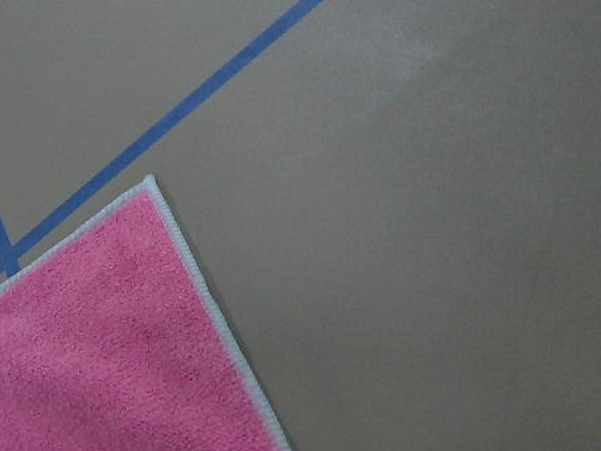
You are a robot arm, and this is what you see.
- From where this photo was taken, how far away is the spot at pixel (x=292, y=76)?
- approximately 12.3 inches
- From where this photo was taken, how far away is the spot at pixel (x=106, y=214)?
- approximately 12.9 inches
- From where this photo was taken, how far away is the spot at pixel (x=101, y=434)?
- approximately 11.2 inches
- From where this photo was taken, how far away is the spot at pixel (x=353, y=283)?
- approximately 10.6 inches
